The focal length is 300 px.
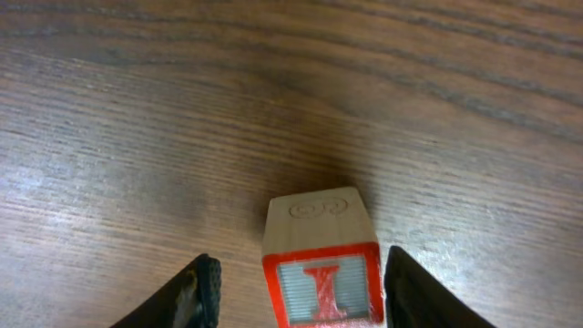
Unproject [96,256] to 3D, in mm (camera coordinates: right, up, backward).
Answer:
(-75, -35, -113)

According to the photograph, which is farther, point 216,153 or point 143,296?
point 143,296

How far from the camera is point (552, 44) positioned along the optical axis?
3.27 inches

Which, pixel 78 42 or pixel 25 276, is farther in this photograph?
pixel 25 276

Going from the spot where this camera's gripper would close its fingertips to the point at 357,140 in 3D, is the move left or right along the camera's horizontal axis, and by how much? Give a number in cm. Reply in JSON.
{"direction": "right", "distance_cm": 2.2}

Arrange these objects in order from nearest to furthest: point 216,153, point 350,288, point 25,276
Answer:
1. point 350,288
2. point 216,153
3. point 25,276

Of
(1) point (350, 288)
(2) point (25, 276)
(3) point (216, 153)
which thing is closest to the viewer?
(1) point (350, 288)

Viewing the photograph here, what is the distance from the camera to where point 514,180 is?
0.097m

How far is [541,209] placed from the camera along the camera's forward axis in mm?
101

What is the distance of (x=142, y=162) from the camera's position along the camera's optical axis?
99 millimetres

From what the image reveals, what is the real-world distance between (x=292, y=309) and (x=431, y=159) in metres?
0.063

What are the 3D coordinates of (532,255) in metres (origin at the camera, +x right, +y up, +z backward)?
(0.089, -0.034, -0.108)

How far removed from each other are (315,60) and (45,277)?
134 millimetres

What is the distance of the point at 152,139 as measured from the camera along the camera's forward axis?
0.096m

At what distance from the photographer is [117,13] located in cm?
8.2

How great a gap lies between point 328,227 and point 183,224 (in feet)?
0.183

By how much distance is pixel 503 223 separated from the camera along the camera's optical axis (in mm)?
103

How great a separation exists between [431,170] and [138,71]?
9.7cm

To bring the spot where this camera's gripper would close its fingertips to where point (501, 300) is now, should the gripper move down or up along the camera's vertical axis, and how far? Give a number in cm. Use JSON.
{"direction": "down", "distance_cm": 2.0}

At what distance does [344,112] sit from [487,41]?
4.4 centimetres

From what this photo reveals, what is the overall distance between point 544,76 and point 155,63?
4.51 inches

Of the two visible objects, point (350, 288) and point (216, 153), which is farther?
point (216, 153)

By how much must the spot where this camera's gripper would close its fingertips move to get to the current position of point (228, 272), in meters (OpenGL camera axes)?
(-0.024, -0.008, -0.019)

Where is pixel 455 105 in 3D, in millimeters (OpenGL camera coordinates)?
(50, 18, -89)

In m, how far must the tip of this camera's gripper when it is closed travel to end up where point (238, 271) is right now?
0.028

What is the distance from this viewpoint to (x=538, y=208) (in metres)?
0.101

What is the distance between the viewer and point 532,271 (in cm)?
11.0
